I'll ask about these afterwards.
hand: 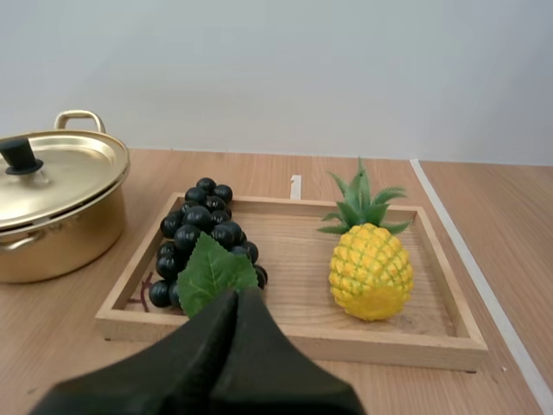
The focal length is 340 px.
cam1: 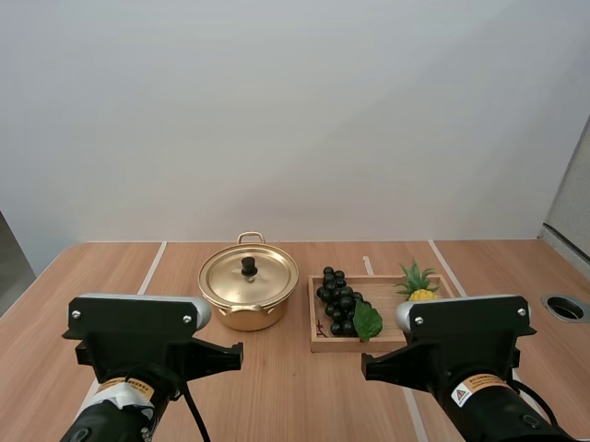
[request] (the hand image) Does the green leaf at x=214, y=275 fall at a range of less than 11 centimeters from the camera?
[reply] no
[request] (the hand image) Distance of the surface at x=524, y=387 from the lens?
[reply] about 21.7 centimeters
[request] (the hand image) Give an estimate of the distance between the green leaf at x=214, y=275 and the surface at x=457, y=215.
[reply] about 28.3 centimeters
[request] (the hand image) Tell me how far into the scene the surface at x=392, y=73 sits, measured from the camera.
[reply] about 41.0 centimeters
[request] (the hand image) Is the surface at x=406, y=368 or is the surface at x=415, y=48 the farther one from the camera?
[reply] the surface at x=415, y=48
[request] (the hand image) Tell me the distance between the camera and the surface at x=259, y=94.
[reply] about 43.8 centimeters
